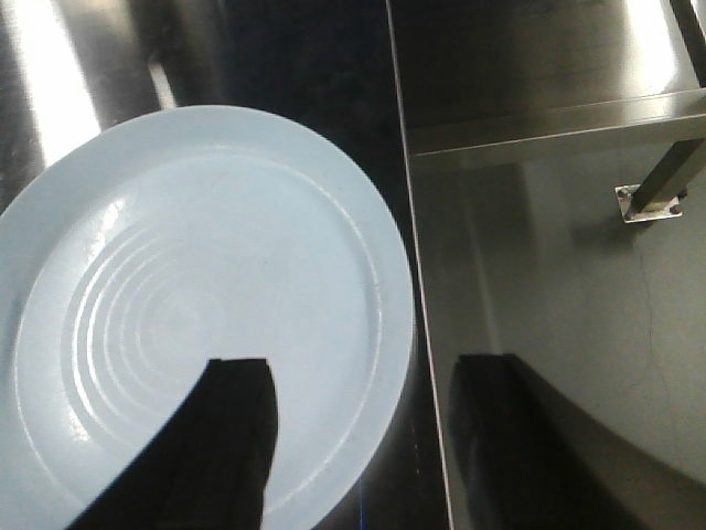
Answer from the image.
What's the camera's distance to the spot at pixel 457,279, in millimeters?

Depth: 1067 mm.

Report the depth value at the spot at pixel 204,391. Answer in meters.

0.097 m, roughly.

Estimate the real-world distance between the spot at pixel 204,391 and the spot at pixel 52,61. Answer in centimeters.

Just about 26.7 cm.

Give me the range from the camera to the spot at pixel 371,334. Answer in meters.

The depth is 0.207 m.

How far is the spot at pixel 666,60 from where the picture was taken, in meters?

Depth: 0.710 m.

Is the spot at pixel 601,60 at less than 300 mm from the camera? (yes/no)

No

